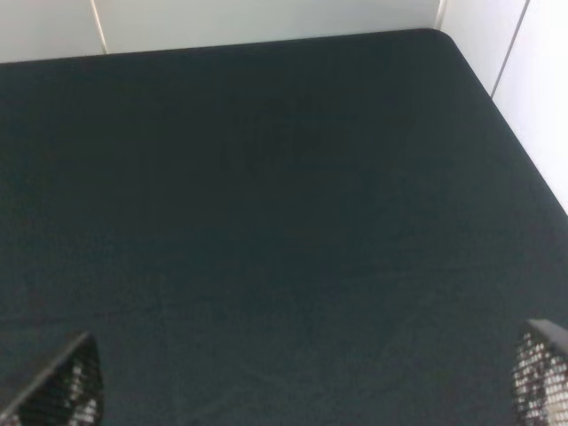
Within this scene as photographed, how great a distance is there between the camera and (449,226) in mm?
507

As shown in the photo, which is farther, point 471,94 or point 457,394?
point 471,94

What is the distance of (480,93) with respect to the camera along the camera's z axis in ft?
2.15

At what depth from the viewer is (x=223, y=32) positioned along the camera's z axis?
0.68 metres

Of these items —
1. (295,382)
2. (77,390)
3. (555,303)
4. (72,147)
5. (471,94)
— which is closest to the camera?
(77,390)

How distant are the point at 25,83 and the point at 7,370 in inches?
13.76

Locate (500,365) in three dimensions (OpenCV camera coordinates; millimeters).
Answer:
(164, 116, 417)

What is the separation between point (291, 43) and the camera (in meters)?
0.70

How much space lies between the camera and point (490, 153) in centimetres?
57.6

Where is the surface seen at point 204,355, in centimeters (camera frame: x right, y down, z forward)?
(-6.1, 10.6, 40.7)

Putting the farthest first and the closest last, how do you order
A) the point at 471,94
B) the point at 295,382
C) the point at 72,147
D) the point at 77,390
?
the point at 471,94 → the point at 72,147 → the point at 295,382 → the point at 77,390

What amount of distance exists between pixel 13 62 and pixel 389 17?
46.7 centimetres

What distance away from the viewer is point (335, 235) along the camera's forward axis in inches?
19.39

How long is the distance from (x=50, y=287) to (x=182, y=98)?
0.27m

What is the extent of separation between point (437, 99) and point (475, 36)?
9.4 centimetres

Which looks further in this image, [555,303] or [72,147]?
[72,147]

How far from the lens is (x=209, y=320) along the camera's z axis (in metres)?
0.43

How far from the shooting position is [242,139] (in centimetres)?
57.3

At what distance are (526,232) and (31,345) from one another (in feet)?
1.41

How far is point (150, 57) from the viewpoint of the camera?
66.2 cm

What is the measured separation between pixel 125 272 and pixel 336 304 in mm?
177

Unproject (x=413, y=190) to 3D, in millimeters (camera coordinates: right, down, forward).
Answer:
(126, -23, 536)

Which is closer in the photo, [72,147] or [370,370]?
[370,370]
